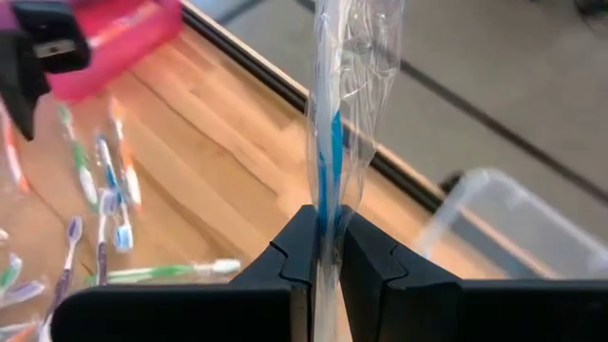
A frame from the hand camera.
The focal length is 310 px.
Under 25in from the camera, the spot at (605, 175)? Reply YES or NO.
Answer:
NO.
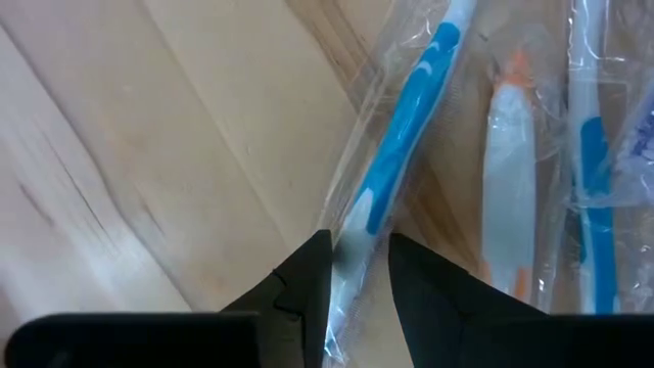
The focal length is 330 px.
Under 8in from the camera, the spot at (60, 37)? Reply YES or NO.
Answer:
YES.
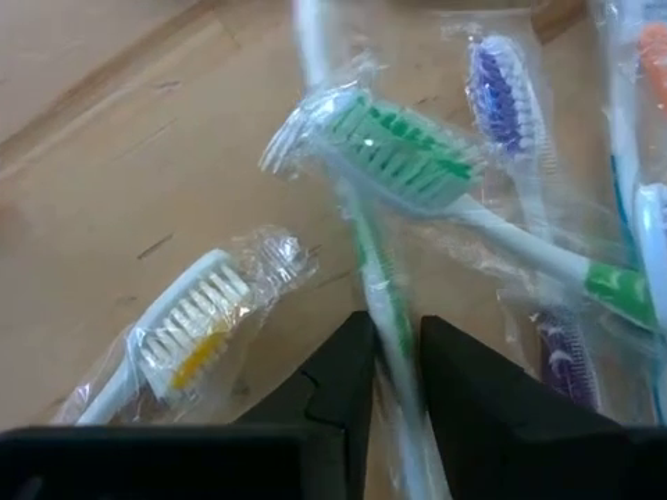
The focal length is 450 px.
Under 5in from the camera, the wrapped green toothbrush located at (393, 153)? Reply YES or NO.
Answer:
YES.
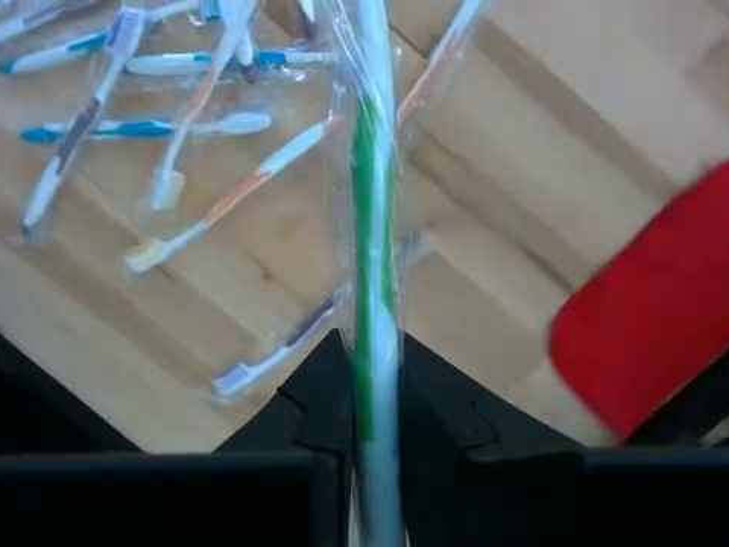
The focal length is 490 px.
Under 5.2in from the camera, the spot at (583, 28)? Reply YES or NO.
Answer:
NO.
